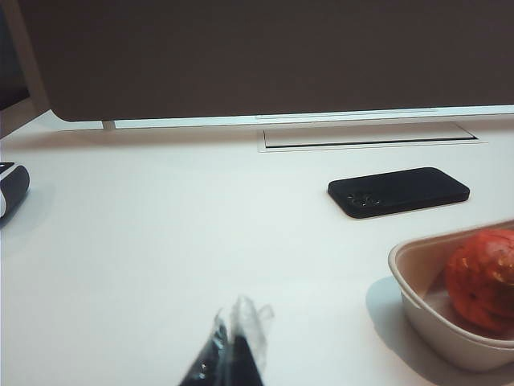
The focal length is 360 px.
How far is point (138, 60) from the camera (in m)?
0.66
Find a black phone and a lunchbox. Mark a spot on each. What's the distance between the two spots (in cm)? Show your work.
Black phone: pixel (377, 195), depth ≈ 45.3 cm
Lunchbox: pixel (470, 347), depth ≈ 22.5 cm
Gap in the image plane ≈ 9.4 cm
Depth gap = 45.3 − 22.5 = 22.8 cm
Straight-line distance = √(gap in the image plane² + depth gap²) = √(9.4² + 22.8²) = 24.7 cm
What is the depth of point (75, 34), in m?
0.63
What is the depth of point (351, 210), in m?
0.43
